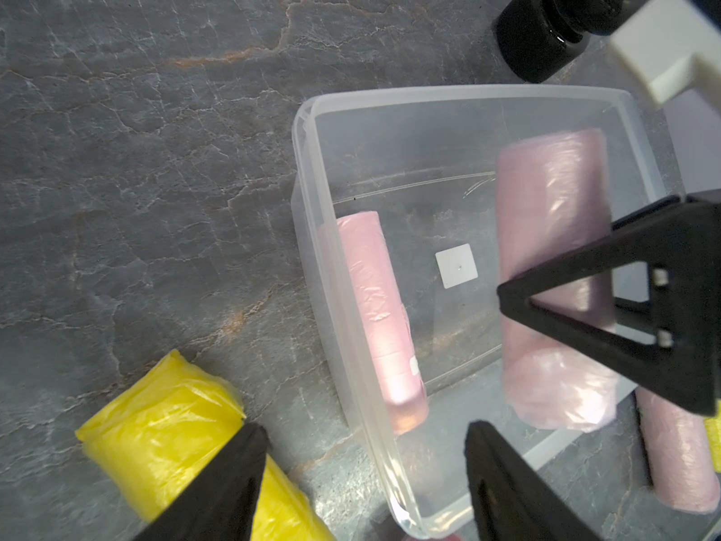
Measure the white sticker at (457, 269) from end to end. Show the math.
True size ≈ 3.1 cm
Opposite edges: (451, 248), (461, 283)
Size in the image = √((461 - 451)² + (283 - 248)²) = 36 px
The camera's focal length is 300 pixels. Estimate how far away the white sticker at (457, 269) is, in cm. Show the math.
Depth = focal length × true size / size in the image = 300 × 3.1 / 36 = 25.8 cm
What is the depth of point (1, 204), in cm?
15.9
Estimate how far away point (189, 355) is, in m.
0.183
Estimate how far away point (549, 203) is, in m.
0.128
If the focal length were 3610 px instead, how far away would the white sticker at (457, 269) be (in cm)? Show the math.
Depth = focal length × true size / size in the image = 3610 × 3.1 / 36 = 310.9 cm
